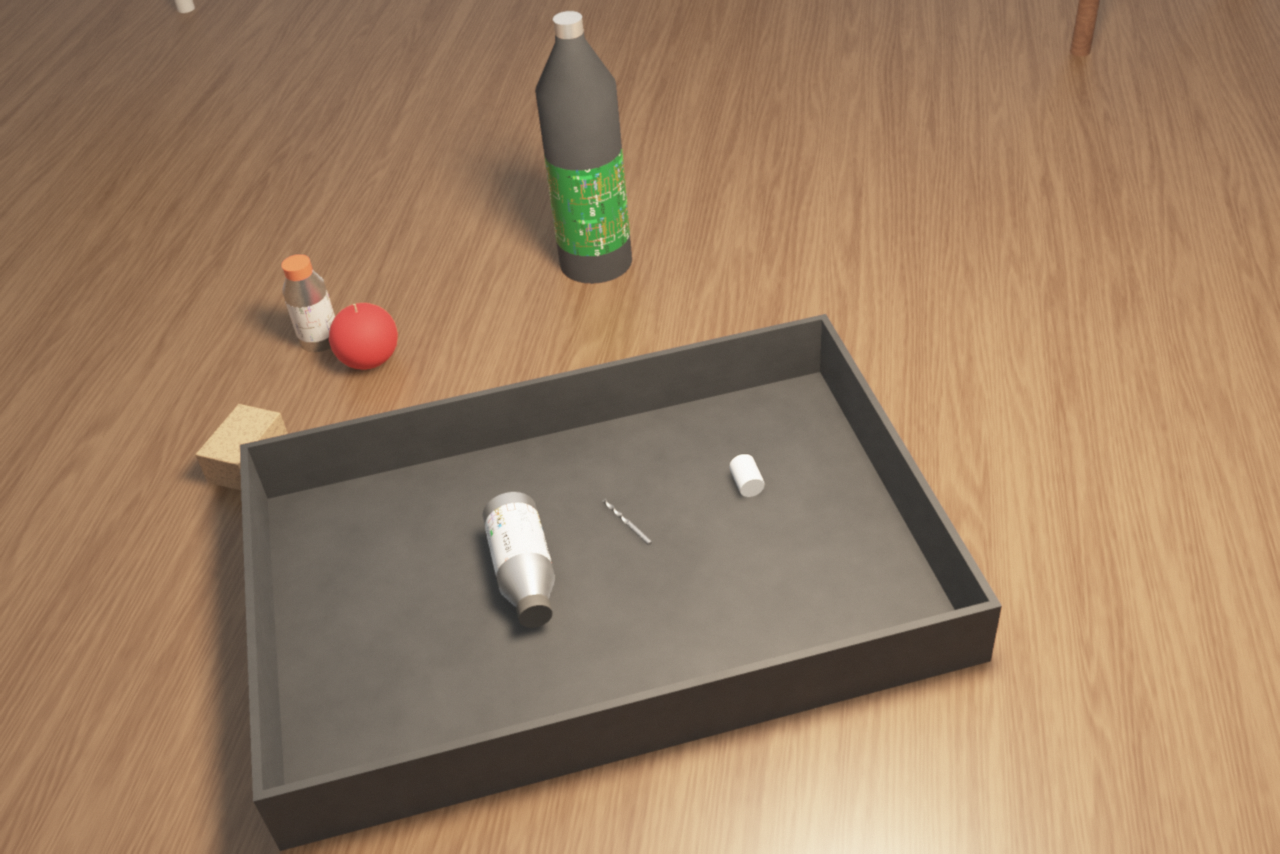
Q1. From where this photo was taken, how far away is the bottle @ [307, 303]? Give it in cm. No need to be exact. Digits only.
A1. 140

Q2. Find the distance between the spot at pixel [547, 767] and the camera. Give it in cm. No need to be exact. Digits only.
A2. 101

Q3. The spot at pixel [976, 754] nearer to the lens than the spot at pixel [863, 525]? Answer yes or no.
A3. Yes.

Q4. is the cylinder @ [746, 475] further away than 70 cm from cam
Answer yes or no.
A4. Yes.

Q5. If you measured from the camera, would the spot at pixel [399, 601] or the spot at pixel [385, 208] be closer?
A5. spot at pixel [399, 601]

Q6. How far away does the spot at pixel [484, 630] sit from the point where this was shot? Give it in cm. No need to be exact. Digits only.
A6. 113

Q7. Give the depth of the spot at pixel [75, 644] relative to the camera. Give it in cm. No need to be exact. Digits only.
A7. 116

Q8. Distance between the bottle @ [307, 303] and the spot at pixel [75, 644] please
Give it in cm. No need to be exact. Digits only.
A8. 44

